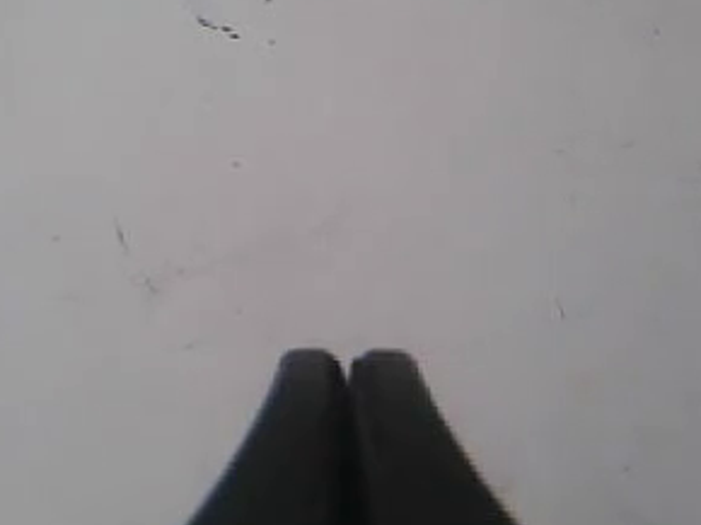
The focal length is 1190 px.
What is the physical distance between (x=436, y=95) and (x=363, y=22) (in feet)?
0.11

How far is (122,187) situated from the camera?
0.28 meters

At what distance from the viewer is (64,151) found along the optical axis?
28.3 centimetres

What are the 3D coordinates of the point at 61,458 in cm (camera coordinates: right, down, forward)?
(-5.6, 3.7, 23.6)

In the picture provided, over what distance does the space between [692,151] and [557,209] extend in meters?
0.04

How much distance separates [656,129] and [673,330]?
56mm

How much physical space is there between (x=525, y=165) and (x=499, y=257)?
27 mm

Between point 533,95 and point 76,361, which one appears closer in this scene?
point 76,361

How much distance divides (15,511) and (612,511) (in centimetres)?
11.0

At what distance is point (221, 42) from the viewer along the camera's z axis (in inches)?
11.95

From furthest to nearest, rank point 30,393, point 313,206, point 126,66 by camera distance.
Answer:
1. point 126,66
2. point 313,206
3. point 30,393

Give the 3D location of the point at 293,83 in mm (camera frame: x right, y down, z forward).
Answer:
(-14, -44, 293)

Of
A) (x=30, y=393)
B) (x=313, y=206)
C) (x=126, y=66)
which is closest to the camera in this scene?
(x=30, y=393)

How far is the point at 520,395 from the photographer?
9.40 inches

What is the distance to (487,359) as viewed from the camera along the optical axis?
24.4 cm

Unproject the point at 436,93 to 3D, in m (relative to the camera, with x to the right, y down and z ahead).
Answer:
(0.021, -0.041, 0.289)

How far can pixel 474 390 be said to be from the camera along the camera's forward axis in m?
0.24

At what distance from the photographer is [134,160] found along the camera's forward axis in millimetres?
280

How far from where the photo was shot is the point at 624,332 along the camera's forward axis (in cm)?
24.6

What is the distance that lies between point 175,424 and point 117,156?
74 millimetres

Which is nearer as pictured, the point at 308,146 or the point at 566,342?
the point at 566,342

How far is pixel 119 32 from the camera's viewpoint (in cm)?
30.8
